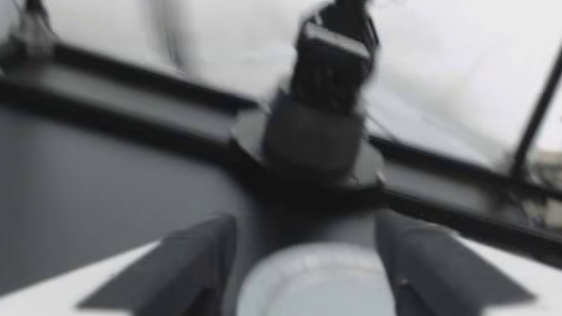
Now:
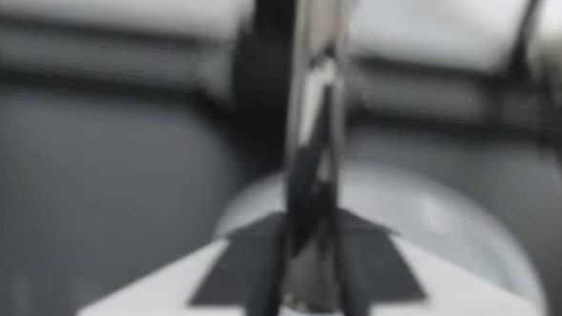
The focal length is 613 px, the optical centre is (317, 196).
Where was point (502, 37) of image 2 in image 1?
[507, 143]
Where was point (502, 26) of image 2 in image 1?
[508, 133]
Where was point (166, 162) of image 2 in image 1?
[196, 199]
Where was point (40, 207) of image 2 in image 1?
[81, 218]
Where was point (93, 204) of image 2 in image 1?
[128, 223]
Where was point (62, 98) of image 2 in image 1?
[108, 132]
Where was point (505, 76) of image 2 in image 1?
[507, 177]
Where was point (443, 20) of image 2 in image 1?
[456, 121]
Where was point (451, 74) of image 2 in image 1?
[459, 168]
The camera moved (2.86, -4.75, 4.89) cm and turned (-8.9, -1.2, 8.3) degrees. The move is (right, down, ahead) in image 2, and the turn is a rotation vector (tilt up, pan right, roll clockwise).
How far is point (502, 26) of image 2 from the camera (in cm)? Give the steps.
Same point in image 1: (508, 133)
Lens distortion: small
With the camera's turn undone = (508, 133) rotated by (8.9, 1.2, -8.3) degrees = (510, 5)
Parallax in y = 5 - 26 = -21 px
Pixels from centre = 5 - 196 = -191 px
Depth = (focal length · move down - pixels from centre · move ahead) / parallax = (613 · (-4.75) - (-191) · 4.89) / (-21) = (-2911.75 - (-933.99)) / (-21) = -1977.76 / (-21) = 94.2 cm
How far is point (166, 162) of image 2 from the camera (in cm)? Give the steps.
Same point in image 1: (196, 199)
Lens distortion: small
With the camera's turn undone = (196, 199) rotated by (8.9, 1.2, -8.3) degrees = (203, 120)
Parallax in y = 120 - 162 = -42 px
Pixels from centre = 120 - 196 = -76 px
Depth = (focal length · move down - pixels from centre · move ahead) / parallax = (613 · (-4.75) - (-76) · 4.89) / (-42) = (-2911.75 - (-371.64)) / (-42) = -2540.11 / (-42) = 60.5 cm
